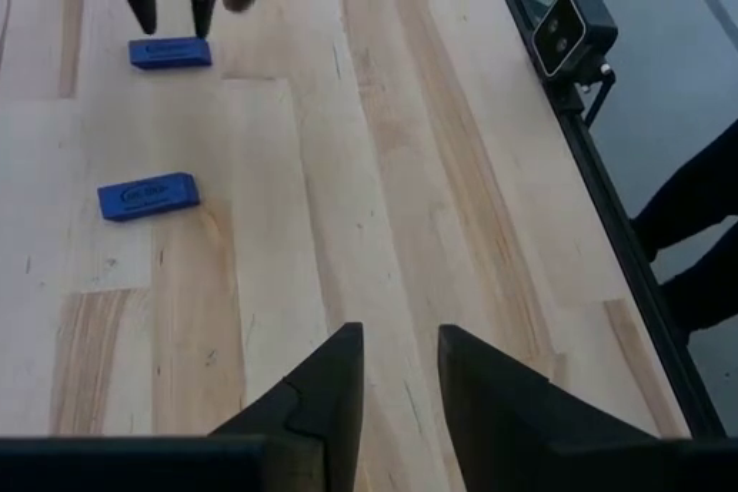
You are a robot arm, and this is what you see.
Quick question, how long is the small eraser block at pixel (157, 194)?
Answer:
1.9 in
What's the camera depth reading for the small eraser block at pixel (157, 194)?
Answer:
9.8 in
